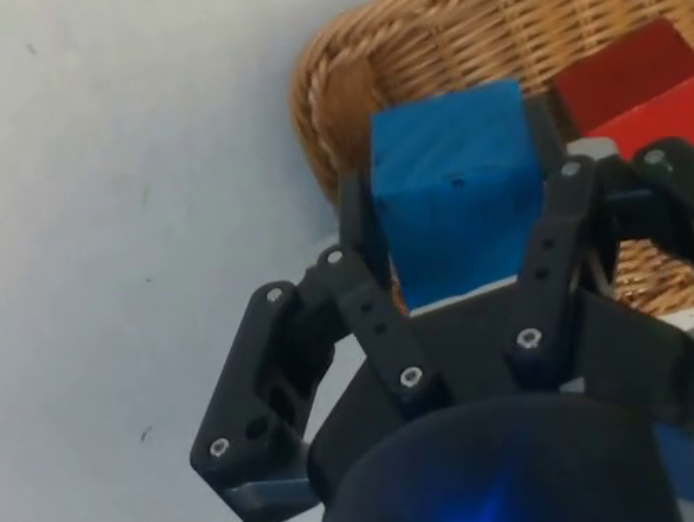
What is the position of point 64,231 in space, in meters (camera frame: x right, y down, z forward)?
(-0.140, -0.014, 0.421)

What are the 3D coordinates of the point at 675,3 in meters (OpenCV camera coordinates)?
(0.132, -0.104, 0.349)

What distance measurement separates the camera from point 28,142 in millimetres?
389

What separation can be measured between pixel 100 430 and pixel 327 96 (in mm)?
294

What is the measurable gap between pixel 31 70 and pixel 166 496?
302 mm

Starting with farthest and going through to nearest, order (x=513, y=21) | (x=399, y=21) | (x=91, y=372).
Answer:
1. (x=91, y=372)
2. (x=513, y=21)
3. (x=399, y=21)

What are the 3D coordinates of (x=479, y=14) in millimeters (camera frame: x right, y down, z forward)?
(53, -99, 346)

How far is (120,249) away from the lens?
429mm

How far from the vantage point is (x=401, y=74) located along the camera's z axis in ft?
1.181

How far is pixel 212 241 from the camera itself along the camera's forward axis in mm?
428

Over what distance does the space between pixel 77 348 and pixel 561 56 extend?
29.6 cm

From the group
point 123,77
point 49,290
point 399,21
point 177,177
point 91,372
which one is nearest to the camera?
point 399,21

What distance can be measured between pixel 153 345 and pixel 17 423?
0.355 ft

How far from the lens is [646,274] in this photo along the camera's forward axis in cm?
39.7

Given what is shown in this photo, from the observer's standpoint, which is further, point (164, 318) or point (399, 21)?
point (164, 318)

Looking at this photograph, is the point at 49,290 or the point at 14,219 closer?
the point at 14,219

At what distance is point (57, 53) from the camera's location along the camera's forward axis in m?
0.364

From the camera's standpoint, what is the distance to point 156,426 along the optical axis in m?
0.512

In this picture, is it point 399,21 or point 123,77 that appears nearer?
point 399,21

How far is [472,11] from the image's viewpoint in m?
0.346

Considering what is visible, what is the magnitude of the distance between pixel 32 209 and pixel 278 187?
0.120 meters

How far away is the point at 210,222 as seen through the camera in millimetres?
421

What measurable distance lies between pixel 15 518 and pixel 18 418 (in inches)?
4.02
